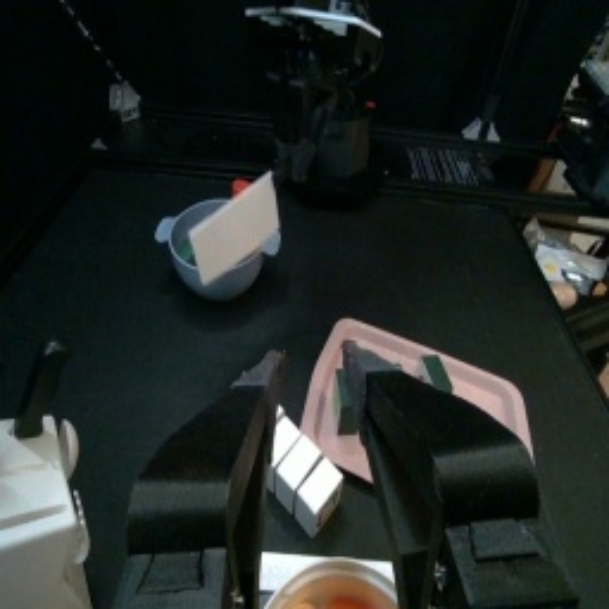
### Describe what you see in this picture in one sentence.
My two black gripper fingers reach over a black table holding a pink tray with dark green blocks, a row of white blocks, and a grayish-blue two-handled bowl with a pale flat piece resting in it, with other equipment around the edges.

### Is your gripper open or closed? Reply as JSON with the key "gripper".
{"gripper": "open"}

### What is the Euclidean distance between point (x=574, y=379) and the bowl @ (x=227, y=286) in cm?
About 41.9 centimetres

### Camera-to-bowl @ (x=227, y=286) range in cm?
About 44.5 centimetres

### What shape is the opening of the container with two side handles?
Round

